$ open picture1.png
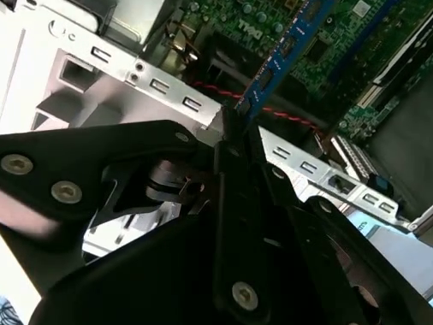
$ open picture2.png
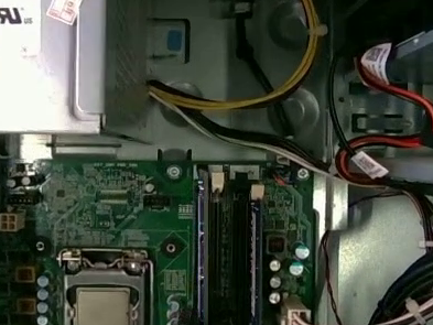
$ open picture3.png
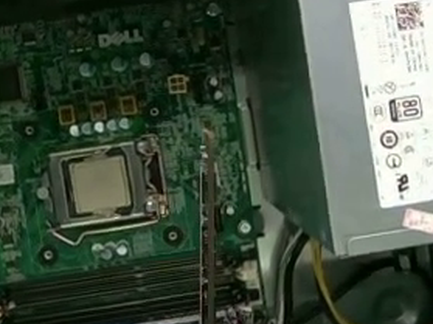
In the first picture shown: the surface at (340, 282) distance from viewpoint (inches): 3.2
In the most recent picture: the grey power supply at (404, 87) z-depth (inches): 9.2
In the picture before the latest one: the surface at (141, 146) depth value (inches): 10.0
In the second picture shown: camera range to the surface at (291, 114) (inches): 10.3
